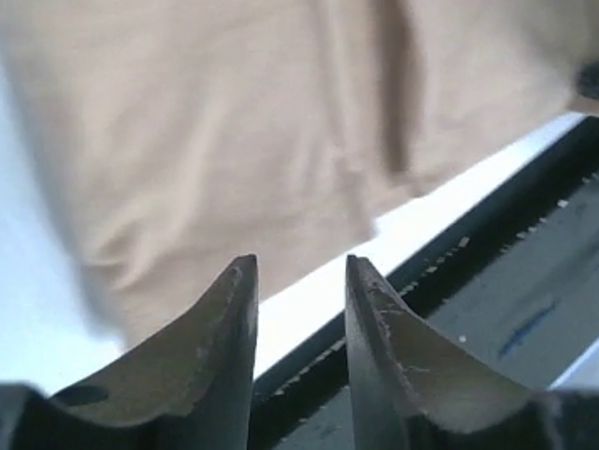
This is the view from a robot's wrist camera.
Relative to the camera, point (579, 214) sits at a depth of 0.35 m.
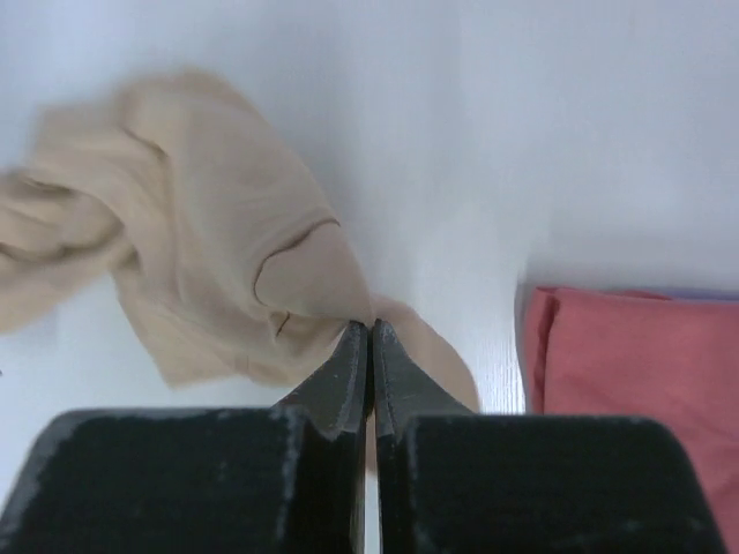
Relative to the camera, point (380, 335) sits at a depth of 0.12 m.
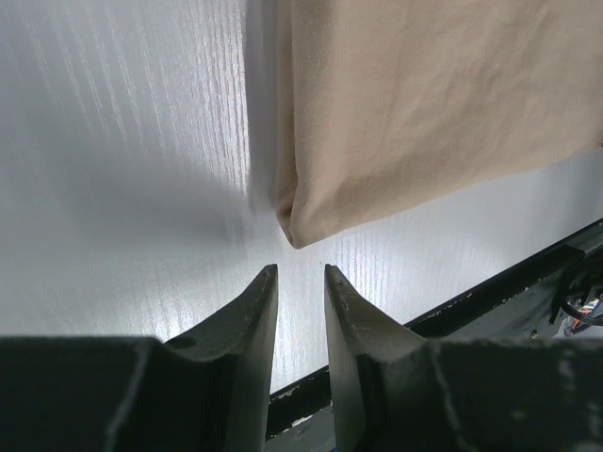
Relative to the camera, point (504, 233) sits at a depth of 0.27 m.
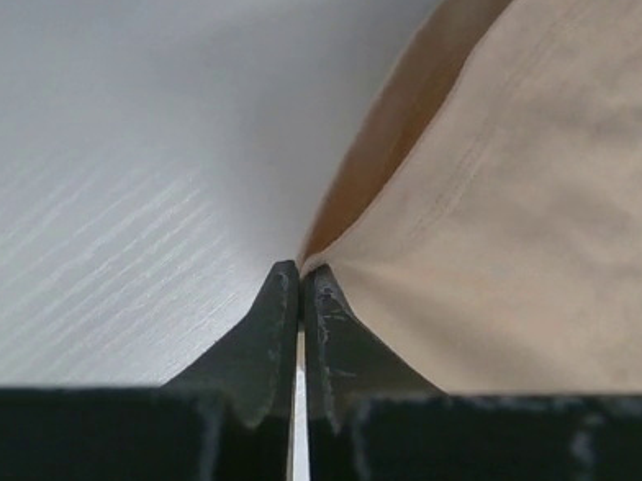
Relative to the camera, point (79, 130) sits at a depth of 0.20 m.
